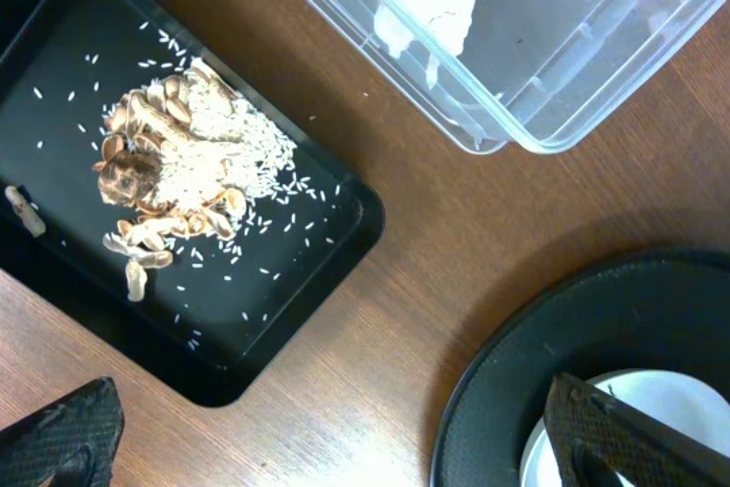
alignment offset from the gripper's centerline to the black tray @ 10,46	Left by 0.213 m; up by 0.063 m
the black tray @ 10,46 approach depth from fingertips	0.237 m
